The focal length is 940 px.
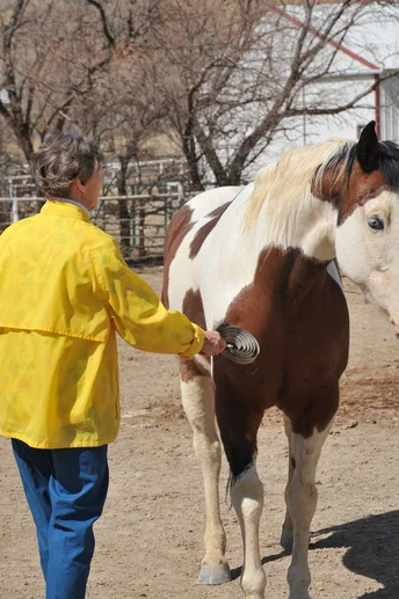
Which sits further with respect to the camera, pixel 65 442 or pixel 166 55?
pixel 166 55

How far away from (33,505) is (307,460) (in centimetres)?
119

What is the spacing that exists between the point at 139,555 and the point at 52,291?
197 cm

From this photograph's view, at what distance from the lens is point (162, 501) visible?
5037 millimetres

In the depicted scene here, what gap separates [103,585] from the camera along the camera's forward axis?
3.98 meters

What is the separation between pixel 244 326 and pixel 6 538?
1.82m

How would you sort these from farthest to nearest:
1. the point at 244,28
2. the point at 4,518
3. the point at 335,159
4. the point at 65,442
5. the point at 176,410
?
the point at 244,28, the point at 176,410, the point at 4,518, the point at 335,159, the point at 65,442

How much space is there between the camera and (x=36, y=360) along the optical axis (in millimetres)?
2811

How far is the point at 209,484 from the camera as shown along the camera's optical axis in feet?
14.8

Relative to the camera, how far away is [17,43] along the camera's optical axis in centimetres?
1637

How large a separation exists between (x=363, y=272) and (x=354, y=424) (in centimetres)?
328

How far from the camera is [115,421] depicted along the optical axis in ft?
9.51

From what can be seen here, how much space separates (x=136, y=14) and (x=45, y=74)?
6.22 ft

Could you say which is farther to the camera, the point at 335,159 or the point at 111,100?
the point at 111,100

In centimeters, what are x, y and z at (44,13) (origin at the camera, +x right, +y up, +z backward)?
(-268, 496, -1615)

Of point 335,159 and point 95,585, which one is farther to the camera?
point 95,585

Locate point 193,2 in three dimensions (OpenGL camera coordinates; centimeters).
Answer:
(-10, 488, -1535)

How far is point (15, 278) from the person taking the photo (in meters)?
2.85

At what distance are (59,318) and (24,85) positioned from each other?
14578 mm

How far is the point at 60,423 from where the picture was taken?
282cm

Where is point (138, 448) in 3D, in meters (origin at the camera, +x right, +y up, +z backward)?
(-0.39, -0.95, -5.97)

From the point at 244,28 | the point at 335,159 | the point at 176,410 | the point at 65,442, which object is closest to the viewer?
the point at 65,442

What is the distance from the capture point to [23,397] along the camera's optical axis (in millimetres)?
2859
